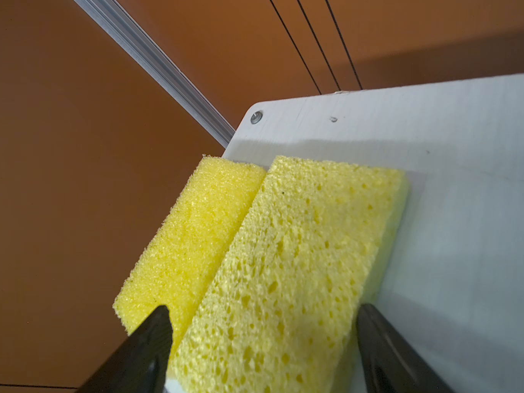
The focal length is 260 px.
[INFO] jaw tip to the yellow sponge at (265, 351) distance: 2.0 centimeters
